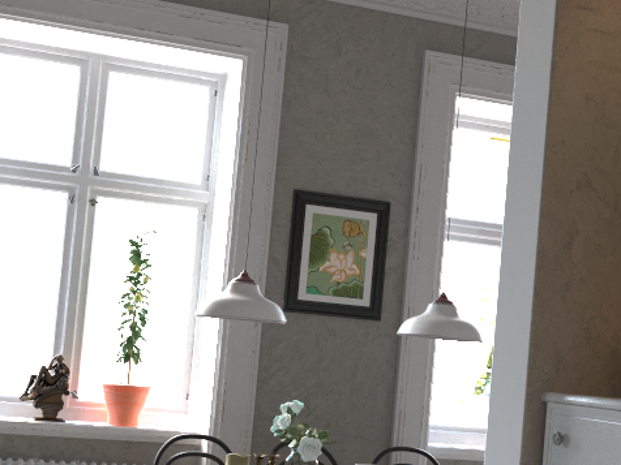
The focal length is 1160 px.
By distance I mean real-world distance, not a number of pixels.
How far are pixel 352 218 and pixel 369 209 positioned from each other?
10 centimetres

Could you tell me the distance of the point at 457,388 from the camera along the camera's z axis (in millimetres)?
10304

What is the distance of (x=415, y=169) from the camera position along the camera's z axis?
6.02 m

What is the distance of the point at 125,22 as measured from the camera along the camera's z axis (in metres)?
5.63

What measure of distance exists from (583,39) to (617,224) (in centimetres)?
41

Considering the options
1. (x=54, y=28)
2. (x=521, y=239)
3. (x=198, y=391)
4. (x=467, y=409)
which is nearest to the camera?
(x=521, y=239)

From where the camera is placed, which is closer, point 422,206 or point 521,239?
point 521,239

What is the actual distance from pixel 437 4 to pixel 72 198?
2141 mm

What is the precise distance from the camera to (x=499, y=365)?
8.37 feet

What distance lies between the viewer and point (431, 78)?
19.9 ft

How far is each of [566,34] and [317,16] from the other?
3.55 m

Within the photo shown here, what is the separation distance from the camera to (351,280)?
589 centimetres

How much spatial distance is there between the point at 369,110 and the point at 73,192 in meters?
1.56

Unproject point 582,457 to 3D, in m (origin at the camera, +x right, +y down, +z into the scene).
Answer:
(0.54, 0.45, 2.24)

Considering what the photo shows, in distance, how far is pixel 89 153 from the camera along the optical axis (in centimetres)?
592

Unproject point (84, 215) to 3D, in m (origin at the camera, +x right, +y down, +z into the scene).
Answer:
(-1.14, -0.08, 5.89)

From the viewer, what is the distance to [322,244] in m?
5.86

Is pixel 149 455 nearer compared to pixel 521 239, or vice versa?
pixel 521 239

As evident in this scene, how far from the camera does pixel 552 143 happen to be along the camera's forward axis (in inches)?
97.5

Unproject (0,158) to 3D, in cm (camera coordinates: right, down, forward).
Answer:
(-153, -36, 582)

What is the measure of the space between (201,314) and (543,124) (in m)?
2.41

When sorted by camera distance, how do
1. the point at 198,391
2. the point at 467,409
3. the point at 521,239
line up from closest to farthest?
the point at 521,239, the point at 198,391, the point at 467,409

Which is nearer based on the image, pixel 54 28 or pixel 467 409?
pixel 54 28
